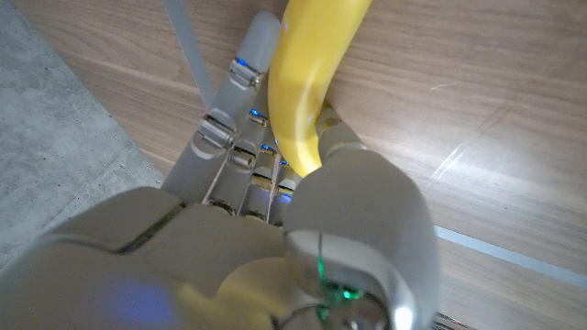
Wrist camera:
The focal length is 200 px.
What is the Euclidean distance between the spot at pixel [105, 191] and the spot at pixel [512, 47] in cm? Number only.
49.6
The spot at pixel [103, 165] is how far from the camera in cm? Number only.
33.5
How far do you reckon the spot at pixel [173, 71] is from the spot at pixel [103, 165] in cm? Number only.
26.4
Work out how far the spot at pixel [512, 47] is from the camera's viewpoint. Answer in cm. Number only.
8.7
